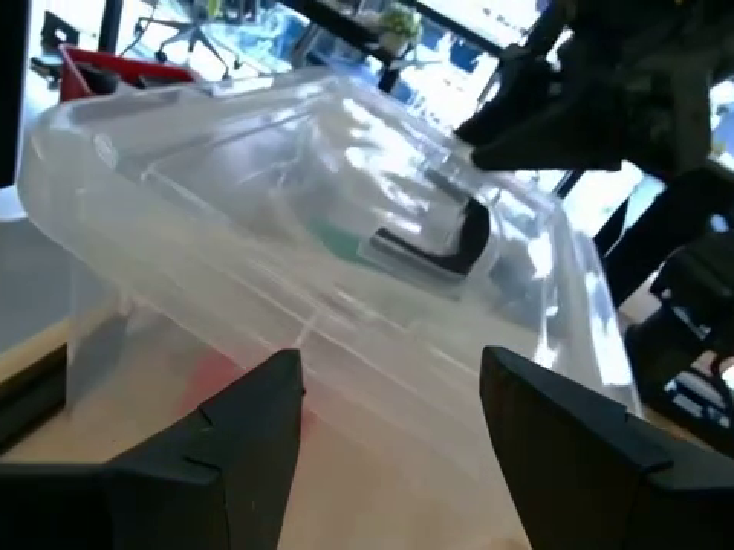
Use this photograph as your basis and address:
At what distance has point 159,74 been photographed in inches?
91.15

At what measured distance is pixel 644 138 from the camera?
277mm

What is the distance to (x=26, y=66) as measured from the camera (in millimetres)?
1300

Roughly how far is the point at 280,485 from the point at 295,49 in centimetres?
320.9

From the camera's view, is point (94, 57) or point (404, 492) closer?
point (404, 492)

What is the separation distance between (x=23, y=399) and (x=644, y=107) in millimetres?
340

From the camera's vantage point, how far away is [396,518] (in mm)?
271

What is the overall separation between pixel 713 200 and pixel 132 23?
10.574 ft

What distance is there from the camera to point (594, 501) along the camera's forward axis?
0.215 ft

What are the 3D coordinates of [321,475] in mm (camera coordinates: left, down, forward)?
(25, 111, 270)

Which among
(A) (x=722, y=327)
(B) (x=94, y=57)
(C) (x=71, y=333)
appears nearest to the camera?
(C) (x=71, y=333)

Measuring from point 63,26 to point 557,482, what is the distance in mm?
3202

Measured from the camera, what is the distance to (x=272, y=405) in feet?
0.241

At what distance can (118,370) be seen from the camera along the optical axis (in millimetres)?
258

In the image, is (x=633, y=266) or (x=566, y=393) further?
(x=633, y=266)

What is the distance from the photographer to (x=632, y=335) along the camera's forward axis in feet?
1.742

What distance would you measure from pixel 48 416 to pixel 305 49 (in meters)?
2.999

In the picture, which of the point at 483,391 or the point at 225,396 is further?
the point at 483,391

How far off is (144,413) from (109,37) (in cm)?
281.4

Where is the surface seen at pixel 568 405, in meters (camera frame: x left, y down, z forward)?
(-0.029, 0.019, 0.074)

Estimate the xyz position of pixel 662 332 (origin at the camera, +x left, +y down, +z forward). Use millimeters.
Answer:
(-289, 56, 499)

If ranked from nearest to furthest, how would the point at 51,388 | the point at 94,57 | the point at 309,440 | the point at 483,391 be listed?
the point at 483,391 → the point at 51,388 → the point at 309,440 → the point at 94,57

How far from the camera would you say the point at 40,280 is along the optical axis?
129.5 centimetres
